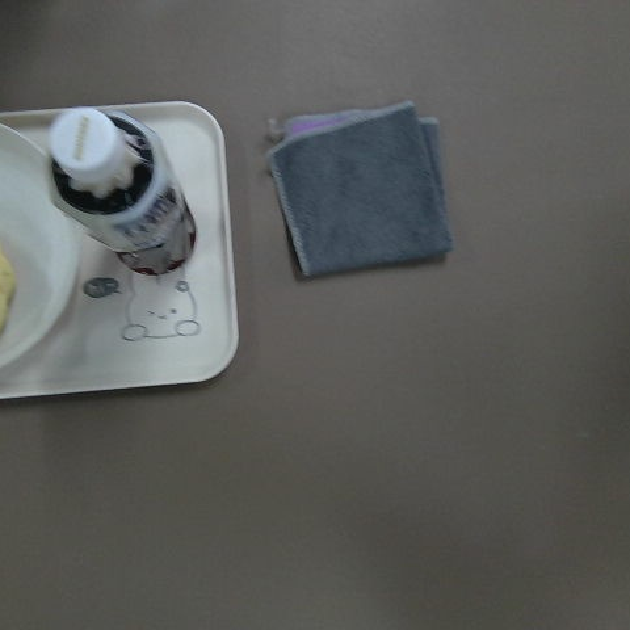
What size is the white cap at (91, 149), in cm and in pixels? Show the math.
Physical size: about 3.4 cm
Endpoints: (59, 117), (115, 173)
Size in pixels = sqrt((115 - 59)^2 + (173 - 117)^2) = 79 px
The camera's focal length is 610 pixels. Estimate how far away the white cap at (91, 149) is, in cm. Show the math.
Distance from the camera = focal length * physical size / size in pixels = 610 * 3.4 / 79 = 26.3 cm
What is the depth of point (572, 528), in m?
0.47
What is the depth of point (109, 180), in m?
0.29
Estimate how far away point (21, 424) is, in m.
0.46
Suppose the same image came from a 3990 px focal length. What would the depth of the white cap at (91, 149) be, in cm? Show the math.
Distance from the camera = focal length * physical size / size in pixels = 3990 * 3.4 / 79 = 171.7 cm
